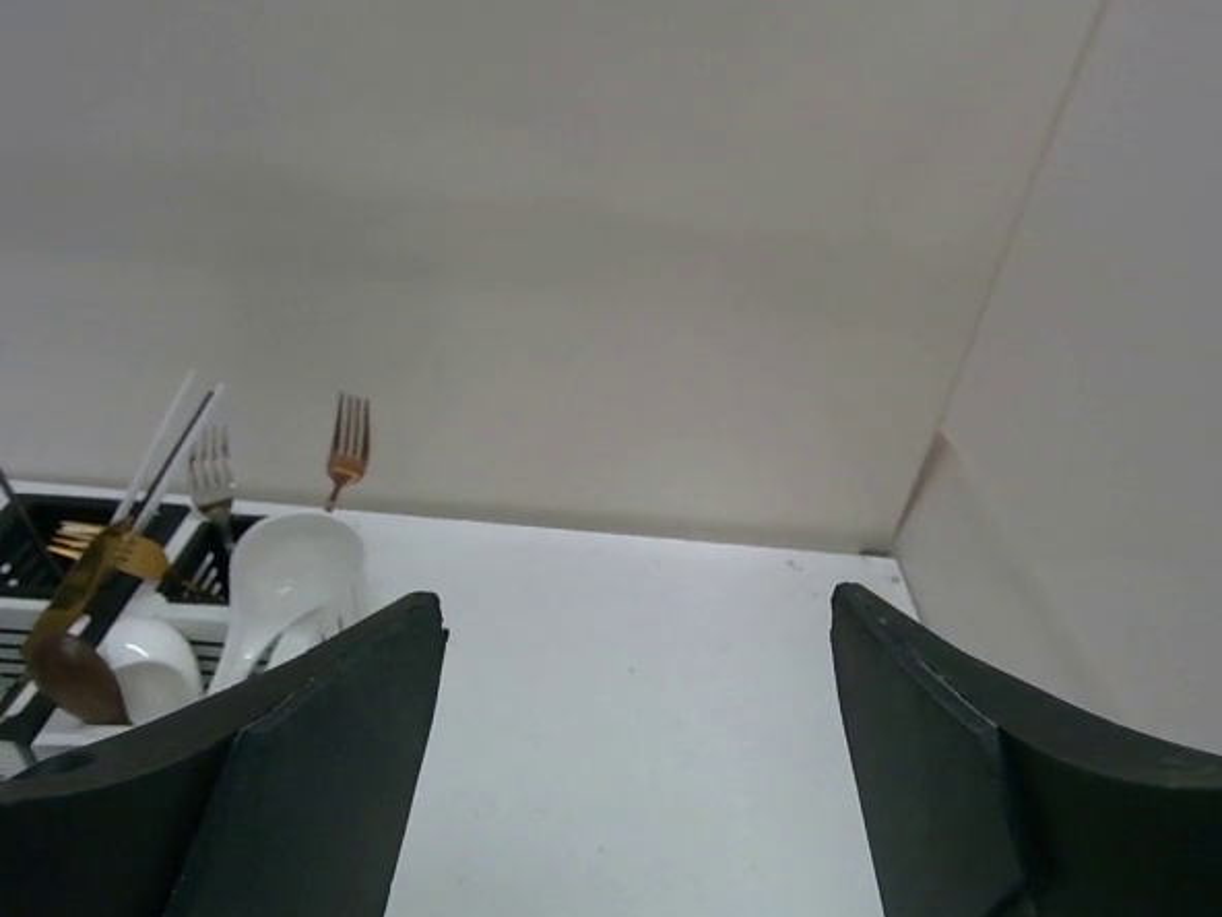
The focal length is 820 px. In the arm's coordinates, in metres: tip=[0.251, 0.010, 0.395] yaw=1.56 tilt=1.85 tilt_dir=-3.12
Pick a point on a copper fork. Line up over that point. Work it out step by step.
Copper fork: pixel (351, 447)
Where the gripper would land: below the image
Error right in the image ≈ -0.177 m
Error up in the image ≈ 0.351 m
Image right, in the arm's axes = (cos(yaw), sin(yaw)) = (cos(1.56), sin(1.56)) = (0.011, 1.000)
Image up, in the arm's axes = (-sin(yaw), cos(yaw)) = (-1.000, 0.011)
Move = error right × image right + error up × image up = -0.177 × (0.011, 1.000) + 0.351 × (-1.000, 0.011) = (-0.353, -0.173) m
Goal = tip + move = (0.251, 0.010) + (-0.353, -0.173) = (-0.102, -0.163) m
Length of the move = √((-0.353)² + (-0.173)²) = 0.393 m
Already lined up (within 0.02 m)? 0.393 ≥ 0.02, so no
